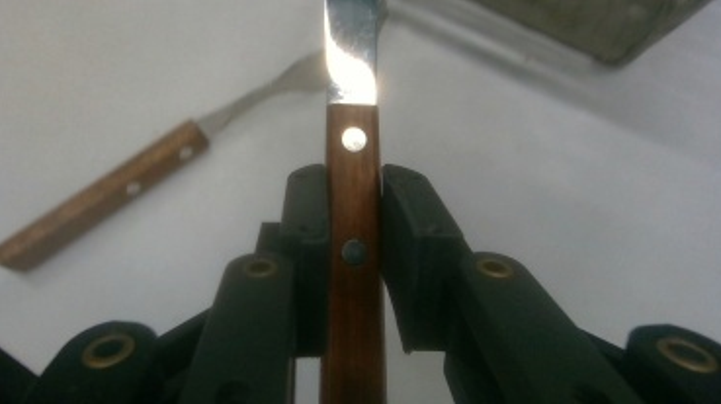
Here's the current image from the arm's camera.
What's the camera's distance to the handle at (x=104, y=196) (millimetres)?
177 millimetres
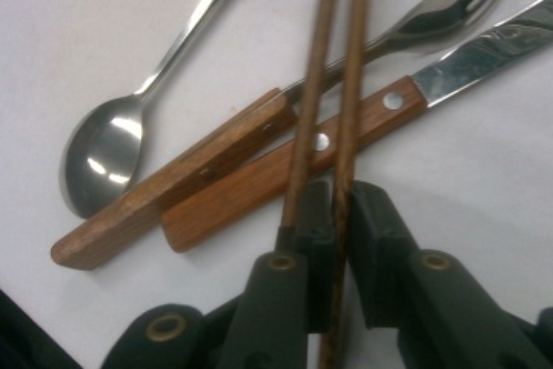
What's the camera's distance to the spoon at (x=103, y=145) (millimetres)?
136 millimetres
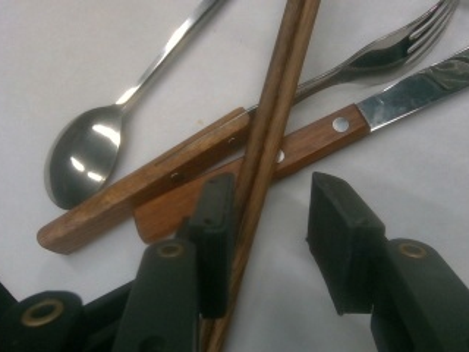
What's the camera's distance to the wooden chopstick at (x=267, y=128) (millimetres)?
121 millimetres
